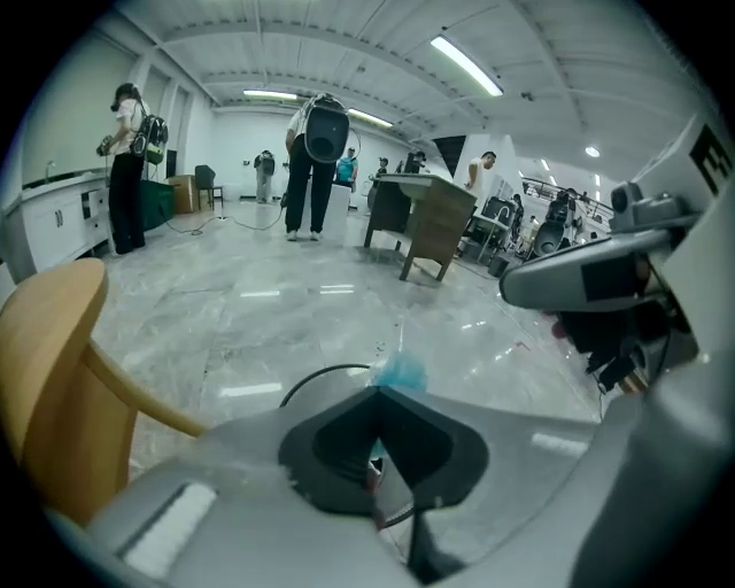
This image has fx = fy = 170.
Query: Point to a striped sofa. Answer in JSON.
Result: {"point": null}
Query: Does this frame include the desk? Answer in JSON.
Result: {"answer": true}
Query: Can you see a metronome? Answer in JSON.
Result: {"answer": false}
